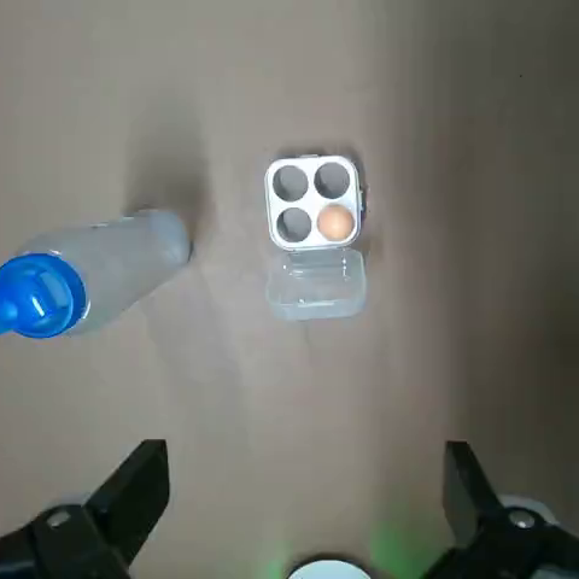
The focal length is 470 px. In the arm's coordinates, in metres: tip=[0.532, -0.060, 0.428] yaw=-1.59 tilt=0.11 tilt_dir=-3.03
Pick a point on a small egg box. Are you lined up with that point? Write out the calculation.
Small egg box: pixel (309, 183)
Spot straight below the gripper: (327, 260)
Offset right in the picture: about -0.019 m
Offset up in the picture: about 0.086 m
Picture right, in the arm's axes = (cos(yaw), sin(yaw)) = (cos(-1.59), sin(-1.59)) = (-0.019, -1.000)
Picture up, in the arm's axes = (-sin(yaw), cos(yaw)) = (1.000, -0.019)
Move = offset right * picture right + offset up * picture up = -0.019 * (-0.019, -1.000) + 0.086 * (1.000, -0.019) = (0.086, 0.017) m
Goal = tip + move = (0.532, -0.060) + (0.086, 0.017) = (0.618, -0.043) m
Distance to move = sqrt(0.086^2 + 0.017^2) = 0.088 m
Lined up (within 0.02 m)? 0.088 >= 0.02, so no
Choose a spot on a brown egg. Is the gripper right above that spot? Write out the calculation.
Brown egg: pixel (335, 220)
Spot straight below the gripper: (327, 260)
Offset right in the picture: about 0.010 m
Offset up in the picture: about 0.047 m
Picture right, in the arm's axes = (cos(yaw), sin(yaw)) = (cos(-1.59), sin(-1.59)) = (-0.019, -1.000)
Picture up, in the arm's axes = (-sin(yaw), cos(yaw)) = (1.000, -0.019)
Move = offset right * picture right + offset up * picture up = 0.010 * (-0.019, -1.000) + 0.047 * (1.000, -0.019) = (0.047, -0.011) m
Goal = tip + move = (0.532, -0.060) + (0.047, -0.011) = (0.579, -0.071) m
Distance to move = sqrt(0.047^2 + (-0.011)^2) = 0.048 m
Lined up (within 0.02 m)? 0.048 >= 0.02, so no
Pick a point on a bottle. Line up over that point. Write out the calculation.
Bottle: pixel (72, 278)
Spot straight below the gripper: (327, 260)
Offset right in the picture: about -0.186 m
Offset up in the picture: about 0.020 m (as if seen from straight overhead; perspective puts the point's pixel below the landing spot)
Picture right, in the arm's axes = (cos(yaw), sin(yaw)) = (cos(-1.59), sin(-1.59)) = (-0.019, -1.000)
Picture up, in the arm's axes = (-sin(yaw), cos(yaw)) = (1.000, -0.019)
Move = offset right * picture right + offset up * picture up = -0.186 * (-0.019, -1.000) + 0.020 * (1.000, -0.019) = (0.024, 0.186) m
Goal = tip + move = (0.532, -0.060) + (0.024, 0.186) = (0.556, 0.126) m
Distance to move = sqrt(0.024^2 + 0.186^2) = 0.188 m
Lined up to begin with (within 0.02 m)? 0.188 >= 0.02, so no
